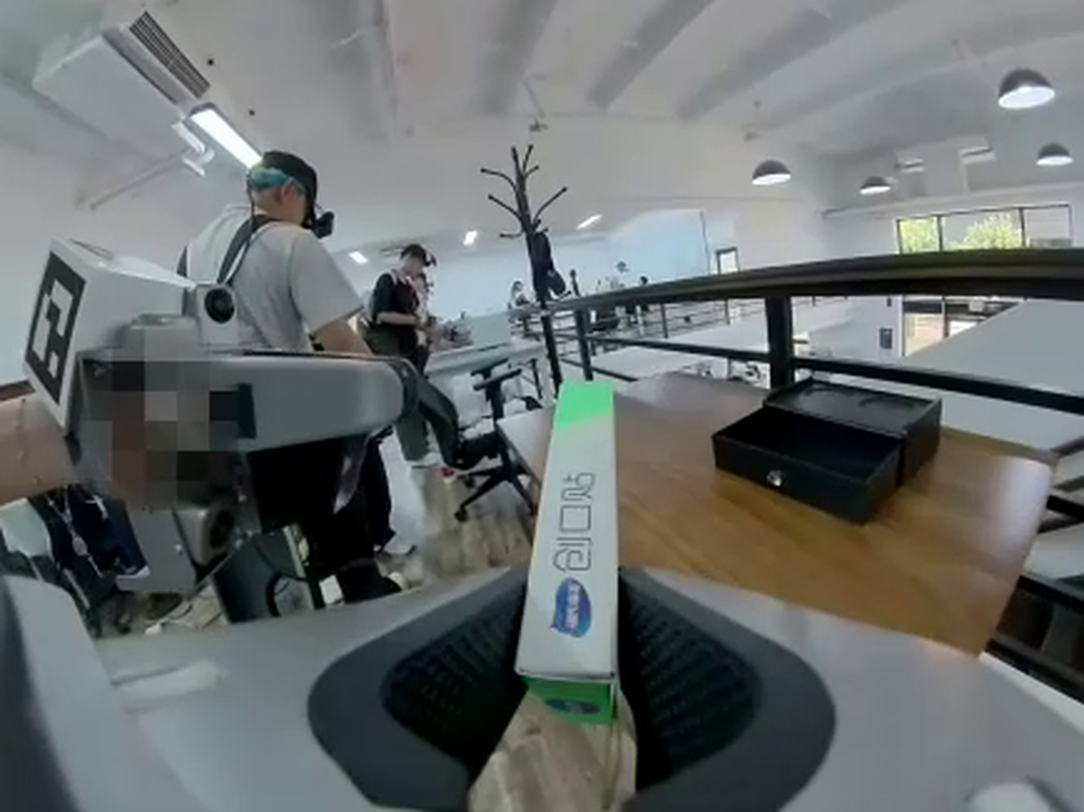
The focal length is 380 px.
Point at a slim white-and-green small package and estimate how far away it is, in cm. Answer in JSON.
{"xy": [566, 658], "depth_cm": 7.8}
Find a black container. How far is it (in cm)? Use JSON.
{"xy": [786, 464], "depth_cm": 43.1}
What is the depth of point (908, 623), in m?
0.227
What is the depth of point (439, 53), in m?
2.625
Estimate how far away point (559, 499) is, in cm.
11.2
